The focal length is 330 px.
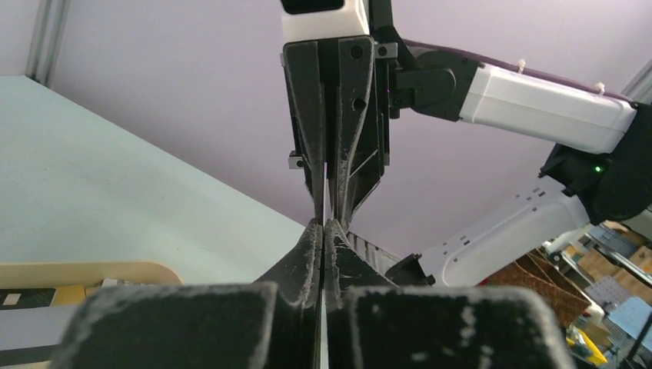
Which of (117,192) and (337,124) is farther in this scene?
(117,192)

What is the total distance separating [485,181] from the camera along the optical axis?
2.325 feet

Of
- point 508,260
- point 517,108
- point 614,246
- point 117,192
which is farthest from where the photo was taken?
point 614,246

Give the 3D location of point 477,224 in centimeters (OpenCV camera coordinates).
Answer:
(19.4, 5.0, 42.8)

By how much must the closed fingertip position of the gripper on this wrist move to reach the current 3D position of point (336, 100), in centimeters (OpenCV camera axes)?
(0.7, -7.1, 5.9)

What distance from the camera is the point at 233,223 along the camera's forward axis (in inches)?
22.44

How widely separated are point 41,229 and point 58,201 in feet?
0.184

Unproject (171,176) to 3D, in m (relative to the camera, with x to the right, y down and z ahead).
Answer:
(-0.279, -0.017, 0.587)

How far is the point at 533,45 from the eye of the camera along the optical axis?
0.603m

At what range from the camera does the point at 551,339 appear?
0.030m

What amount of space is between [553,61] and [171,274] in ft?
2.379

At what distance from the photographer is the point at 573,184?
36.5 cm

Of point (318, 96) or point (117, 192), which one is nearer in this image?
point (318, 96)

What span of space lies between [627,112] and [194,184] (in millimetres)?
612

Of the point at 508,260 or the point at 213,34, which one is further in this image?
the point at 213,34

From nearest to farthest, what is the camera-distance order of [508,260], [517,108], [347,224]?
1. [347,224]
2. [517,108]
3. [508,260]

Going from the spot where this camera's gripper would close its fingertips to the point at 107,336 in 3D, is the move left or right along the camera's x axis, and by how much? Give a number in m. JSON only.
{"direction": "left", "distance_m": 0.019}

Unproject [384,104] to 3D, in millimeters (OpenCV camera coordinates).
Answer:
(41, -59, 239)

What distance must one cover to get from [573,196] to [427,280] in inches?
7.50

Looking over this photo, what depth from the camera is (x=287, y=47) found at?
20.7 cm

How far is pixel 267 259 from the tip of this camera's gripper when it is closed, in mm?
413

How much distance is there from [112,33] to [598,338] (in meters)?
3.834

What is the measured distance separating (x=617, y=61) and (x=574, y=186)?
1.394ft

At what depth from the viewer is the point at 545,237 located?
1.259 ft

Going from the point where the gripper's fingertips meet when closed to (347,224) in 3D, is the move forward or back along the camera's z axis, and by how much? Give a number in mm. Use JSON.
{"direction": "forward", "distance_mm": 47}

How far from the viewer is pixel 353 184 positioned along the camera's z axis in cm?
21.9

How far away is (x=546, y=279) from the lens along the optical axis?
716mm
